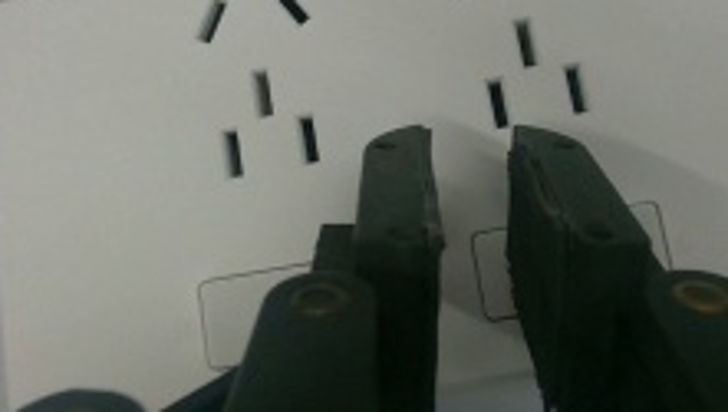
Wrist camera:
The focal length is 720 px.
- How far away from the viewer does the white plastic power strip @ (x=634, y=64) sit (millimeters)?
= 111
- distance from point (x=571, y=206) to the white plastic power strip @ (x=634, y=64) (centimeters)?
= 4.8
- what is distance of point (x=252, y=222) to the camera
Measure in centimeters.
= 11.7
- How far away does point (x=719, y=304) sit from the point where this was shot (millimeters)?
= 68
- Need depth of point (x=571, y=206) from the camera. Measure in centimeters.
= 7.5
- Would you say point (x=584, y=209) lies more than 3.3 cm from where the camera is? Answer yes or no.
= yes
